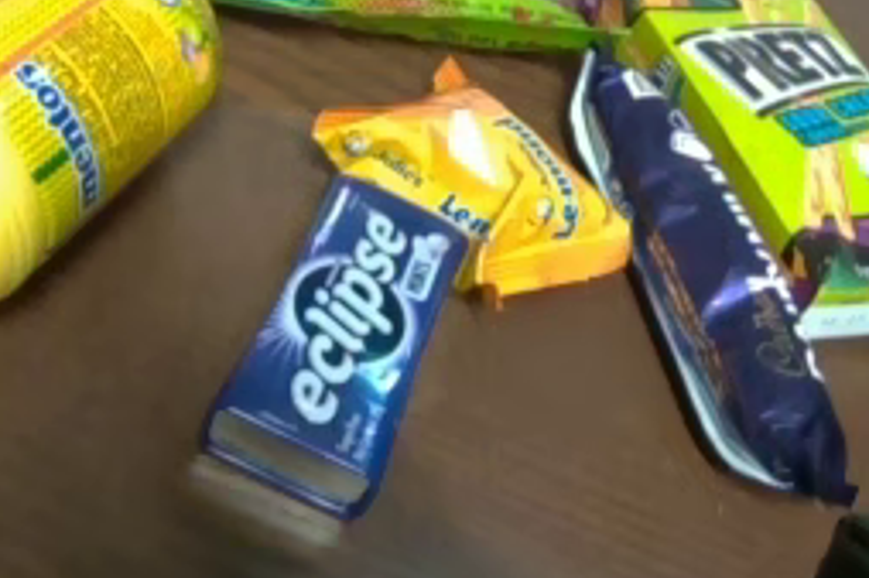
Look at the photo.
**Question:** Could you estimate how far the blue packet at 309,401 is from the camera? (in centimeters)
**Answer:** ~23.7cm

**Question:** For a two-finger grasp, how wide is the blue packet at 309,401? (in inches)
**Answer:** ~1.3in

